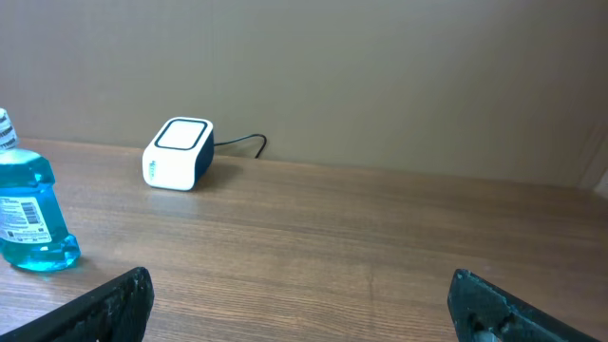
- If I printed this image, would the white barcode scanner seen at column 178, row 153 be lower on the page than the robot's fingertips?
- No.
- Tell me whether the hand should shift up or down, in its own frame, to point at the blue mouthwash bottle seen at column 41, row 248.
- Down.
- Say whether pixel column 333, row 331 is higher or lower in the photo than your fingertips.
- Lower.
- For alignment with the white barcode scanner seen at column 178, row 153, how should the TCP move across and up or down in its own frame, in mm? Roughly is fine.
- 200 mm to the left and 109 mm down.
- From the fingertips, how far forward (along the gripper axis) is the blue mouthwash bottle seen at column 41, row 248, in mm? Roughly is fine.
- 184 mm.
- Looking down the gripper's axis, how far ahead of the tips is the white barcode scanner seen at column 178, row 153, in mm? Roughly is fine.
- 387 mm.
